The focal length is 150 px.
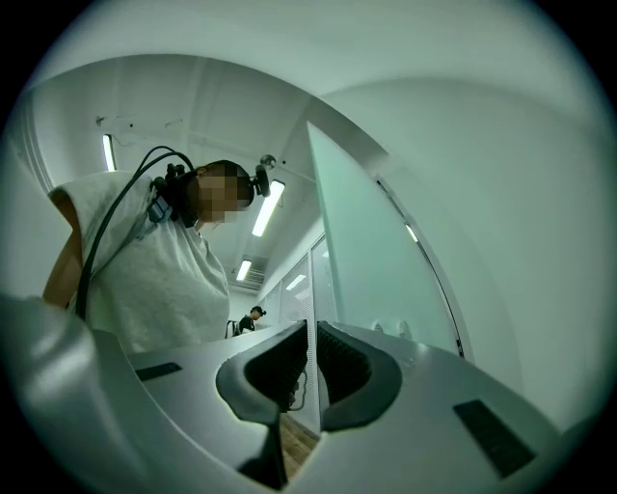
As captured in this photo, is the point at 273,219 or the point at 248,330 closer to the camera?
the point at 248,330

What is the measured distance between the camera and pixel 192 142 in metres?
1.658

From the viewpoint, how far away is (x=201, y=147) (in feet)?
5.793

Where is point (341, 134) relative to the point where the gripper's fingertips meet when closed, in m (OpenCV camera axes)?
(0.515, -1.859, 1.847)

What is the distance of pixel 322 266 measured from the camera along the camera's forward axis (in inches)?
68.07

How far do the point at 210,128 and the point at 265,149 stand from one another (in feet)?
3.094

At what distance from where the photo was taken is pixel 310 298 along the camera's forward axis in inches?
69.45

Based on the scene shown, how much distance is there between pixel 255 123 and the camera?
168.9 cm

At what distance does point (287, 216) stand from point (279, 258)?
3.461 feet

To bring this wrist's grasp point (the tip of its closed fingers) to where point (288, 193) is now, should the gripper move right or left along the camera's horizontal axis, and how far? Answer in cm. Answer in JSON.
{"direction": "left", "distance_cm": 41.6}

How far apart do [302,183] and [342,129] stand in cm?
118.7

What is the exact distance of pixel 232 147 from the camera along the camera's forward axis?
75.01 inches

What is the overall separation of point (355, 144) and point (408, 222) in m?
1.490

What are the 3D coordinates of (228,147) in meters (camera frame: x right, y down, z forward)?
(-1.317, -1.621, 1.889)

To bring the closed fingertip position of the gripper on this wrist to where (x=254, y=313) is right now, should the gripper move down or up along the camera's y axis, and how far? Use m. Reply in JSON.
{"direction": "down", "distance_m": 1.161}

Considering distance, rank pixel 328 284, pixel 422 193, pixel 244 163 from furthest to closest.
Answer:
pixel 244 163, pixel 328 284, pixel 422 193

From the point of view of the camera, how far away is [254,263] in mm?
4818

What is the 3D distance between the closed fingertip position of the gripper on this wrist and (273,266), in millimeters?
3958

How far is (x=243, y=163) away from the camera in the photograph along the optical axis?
7.108ft

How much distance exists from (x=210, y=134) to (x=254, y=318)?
3232 mm

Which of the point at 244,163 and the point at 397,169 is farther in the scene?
the point at 244,163

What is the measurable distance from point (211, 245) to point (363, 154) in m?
4.407

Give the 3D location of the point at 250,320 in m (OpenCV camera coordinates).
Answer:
(-1.082, 1.324, 2.374)

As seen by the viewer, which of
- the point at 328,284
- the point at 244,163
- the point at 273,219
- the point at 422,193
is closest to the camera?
the point at 422,193

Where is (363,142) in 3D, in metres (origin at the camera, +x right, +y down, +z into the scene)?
(0.666, -1.301, 1.506)

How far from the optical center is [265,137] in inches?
73.89

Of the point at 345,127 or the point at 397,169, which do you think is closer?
the point at 397,169
